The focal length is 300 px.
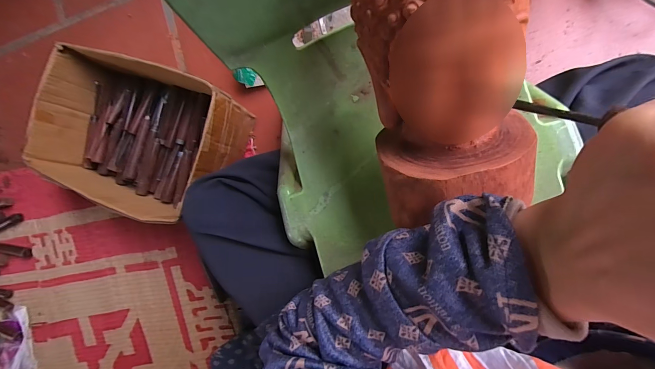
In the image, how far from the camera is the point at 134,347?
0.648 meters

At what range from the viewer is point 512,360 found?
0.746 ft

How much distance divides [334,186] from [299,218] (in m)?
0.054

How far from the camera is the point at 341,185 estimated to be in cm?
34.5

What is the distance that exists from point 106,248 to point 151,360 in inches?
10.34

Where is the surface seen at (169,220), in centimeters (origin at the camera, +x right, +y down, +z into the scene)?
(-25.8, 5.8, 49.9)

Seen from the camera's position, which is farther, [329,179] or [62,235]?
[62,235]

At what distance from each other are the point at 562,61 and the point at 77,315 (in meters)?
1.100

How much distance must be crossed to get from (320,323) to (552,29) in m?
0.638

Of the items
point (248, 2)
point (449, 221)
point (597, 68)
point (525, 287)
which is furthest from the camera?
point (597, 68)

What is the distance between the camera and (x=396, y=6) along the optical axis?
0.162 metres

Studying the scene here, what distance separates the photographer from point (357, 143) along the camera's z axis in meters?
0.353

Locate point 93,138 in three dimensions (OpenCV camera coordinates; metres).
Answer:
(-0.454, -0.088, 0.598)

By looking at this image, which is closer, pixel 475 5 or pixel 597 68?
pixel 475 5

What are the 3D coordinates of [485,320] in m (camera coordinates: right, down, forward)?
(0.074, 0.064, 0.140)

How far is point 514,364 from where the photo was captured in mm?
225

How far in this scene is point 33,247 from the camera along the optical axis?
659 millimetres

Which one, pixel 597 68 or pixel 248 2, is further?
pixel 597 68

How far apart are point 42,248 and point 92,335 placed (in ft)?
0.709

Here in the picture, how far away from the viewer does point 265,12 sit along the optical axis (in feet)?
0.789

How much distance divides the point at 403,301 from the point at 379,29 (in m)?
0.158

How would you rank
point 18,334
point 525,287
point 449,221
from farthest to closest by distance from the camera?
point 18,334
point 449,221
point 525,287

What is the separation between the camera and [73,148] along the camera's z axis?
0.581 meters
